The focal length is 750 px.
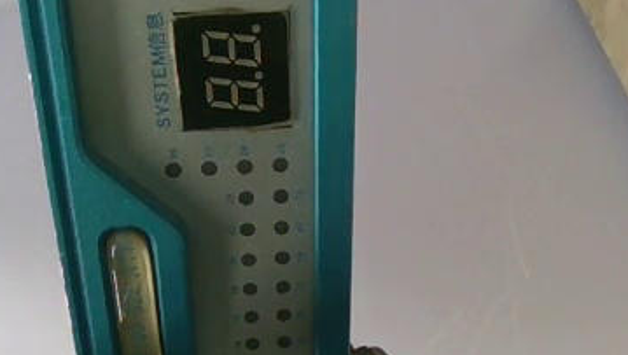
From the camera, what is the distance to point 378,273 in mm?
552

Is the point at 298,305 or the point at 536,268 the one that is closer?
the point at 298,305

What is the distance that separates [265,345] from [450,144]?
514 mm

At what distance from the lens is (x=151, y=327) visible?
111 millimetres

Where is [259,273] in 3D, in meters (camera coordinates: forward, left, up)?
(0.111, 0.008, -0.014)

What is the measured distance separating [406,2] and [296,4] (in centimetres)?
62.4

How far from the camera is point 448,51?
26.27 inches

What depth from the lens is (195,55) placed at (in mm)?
98

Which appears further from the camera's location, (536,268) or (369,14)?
(369,14)

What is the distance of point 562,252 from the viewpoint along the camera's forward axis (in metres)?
0.556

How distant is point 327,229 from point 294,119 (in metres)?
0.018

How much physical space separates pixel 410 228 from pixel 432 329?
0.274 feet

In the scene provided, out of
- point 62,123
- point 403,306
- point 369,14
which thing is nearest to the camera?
point 62,123

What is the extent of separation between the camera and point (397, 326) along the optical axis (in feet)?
1.736

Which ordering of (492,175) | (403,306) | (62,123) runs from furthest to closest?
(492,175) → (403,306) → (62,123)

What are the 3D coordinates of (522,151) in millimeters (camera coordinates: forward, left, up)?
(607, -165, 20)

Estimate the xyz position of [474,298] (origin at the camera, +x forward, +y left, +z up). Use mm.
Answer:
(539, -115, -87)

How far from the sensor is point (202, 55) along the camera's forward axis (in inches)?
3.87

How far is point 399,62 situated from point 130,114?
1.900 ft

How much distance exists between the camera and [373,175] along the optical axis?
0.601 metres

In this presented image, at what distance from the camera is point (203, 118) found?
0.101 m

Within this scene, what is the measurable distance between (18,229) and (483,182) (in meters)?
0.369

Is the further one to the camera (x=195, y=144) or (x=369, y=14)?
(x=369, y=14)
